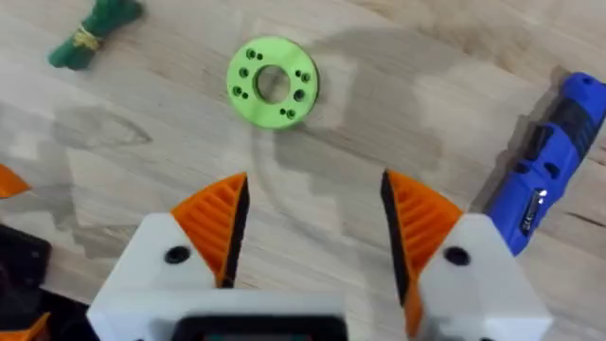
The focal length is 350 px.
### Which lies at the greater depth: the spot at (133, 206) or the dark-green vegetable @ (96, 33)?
The spot at (133, 206)

